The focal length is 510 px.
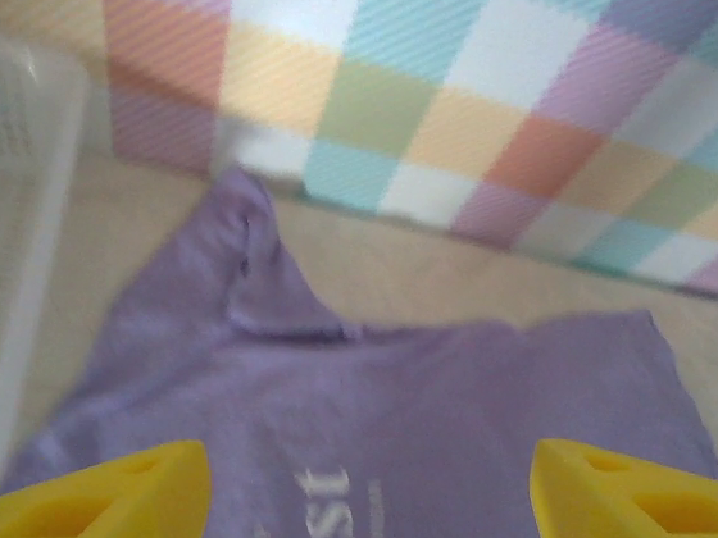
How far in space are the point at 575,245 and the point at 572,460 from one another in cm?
56.3

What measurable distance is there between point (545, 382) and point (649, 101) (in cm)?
27.1

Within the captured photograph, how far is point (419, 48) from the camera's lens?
0.39 m

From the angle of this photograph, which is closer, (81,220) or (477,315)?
(81,220)

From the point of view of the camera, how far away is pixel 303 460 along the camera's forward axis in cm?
37.1

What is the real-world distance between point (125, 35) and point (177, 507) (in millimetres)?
397

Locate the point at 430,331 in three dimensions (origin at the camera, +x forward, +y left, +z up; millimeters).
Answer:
(476, -68, -59)

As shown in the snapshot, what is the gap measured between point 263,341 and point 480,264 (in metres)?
0.26

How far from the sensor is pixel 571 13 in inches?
14.60

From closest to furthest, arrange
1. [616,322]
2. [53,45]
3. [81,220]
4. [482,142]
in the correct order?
[53,45] → [81,220] → [482,142] → [616,322]

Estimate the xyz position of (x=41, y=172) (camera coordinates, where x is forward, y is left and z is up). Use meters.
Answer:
(0.421, 0.265, 0.081)

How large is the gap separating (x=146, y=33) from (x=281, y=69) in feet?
0.34

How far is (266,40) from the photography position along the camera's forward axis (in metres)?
0.39

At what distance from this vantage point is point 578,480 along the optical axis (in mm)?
74

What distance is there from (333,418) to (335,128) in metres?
0.25

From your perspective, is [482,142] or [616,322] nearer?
[482,142]

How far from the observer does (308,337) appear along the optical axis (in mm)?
432

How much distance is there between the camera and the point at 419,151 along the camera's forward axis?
475 mm

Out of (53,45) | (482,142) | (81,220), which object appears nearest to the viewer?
(53,45)

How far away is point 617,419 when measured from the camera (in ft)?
1.61

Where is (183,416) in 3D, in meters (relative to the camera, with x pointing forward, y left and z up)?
(0.362, 0.126, -0.107)

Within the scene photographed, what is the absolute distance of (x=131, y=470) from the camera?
0.257 feet

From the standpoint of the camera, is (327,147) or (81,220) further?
(327,147)
